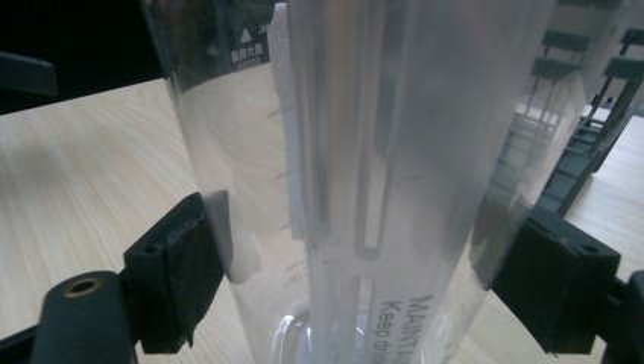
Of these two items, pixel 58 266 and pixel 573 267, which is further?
pixel 58 266

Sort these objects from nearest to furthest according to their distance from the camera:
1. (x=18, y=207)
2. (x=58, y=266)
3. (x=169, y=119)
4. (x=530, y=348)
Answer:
(x=530, y=348), (x=58, y=266), (x=18, y=207), (x=169, y=119)

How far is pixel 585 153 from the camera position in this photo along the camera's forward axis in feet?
0.70

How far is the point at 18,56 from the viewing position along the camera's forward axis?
236 millimetres

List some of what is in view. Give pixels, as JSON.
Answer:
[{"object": "bottle", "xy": [357, 175]}]

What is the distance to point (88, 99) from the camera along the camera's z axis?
1.308 feet

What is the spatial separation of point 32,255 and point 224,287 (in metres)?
0.12

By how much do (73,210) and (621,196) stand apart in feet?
1.29

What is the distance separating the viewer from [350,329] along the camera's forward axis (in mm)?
71

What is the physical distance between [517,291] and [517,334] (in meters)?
0.10

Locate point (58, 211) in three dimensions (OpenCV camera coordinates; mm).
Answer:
(-183, 21, 228)

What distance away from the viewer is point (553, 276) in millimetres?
69

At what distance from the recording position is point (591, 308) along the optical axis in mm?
66

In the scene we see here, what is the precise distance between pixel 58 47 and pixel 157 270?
0.60 metres

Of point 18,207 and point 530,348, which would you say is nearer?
point 530,348

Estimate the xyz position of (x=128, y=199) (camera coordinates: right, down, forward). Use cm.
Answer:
(-14.1, 1.3, 24.0)

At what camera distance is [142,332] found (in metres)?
0.07

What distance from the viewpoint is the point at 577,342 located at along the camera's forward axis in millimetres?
69
